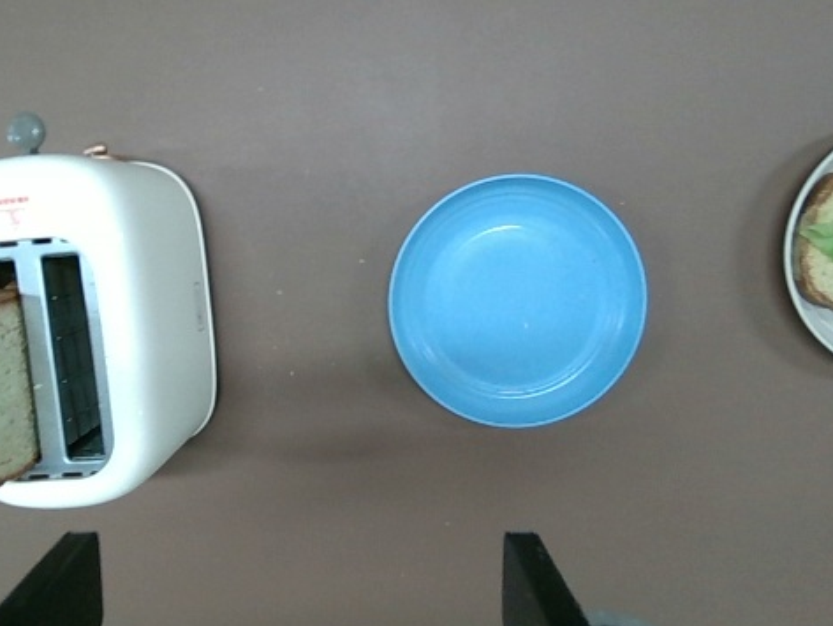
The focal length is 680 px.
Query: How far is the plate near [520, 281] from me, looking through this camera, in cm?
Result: 54.1
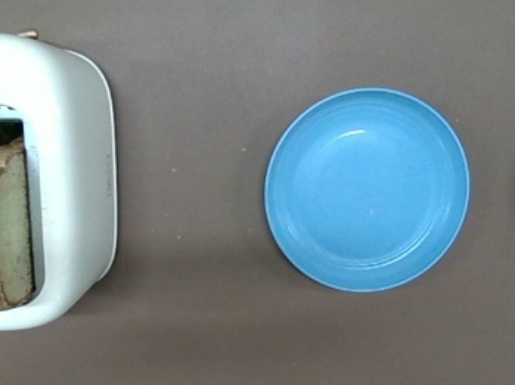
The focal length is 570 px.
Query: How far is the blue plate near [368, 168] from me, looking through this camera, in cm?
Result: 56.2
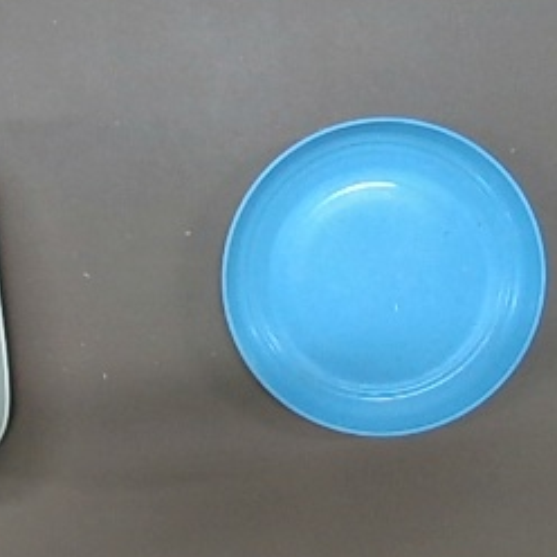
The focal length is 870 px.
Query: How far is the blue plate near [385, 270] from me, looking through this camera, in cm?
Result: 55.1
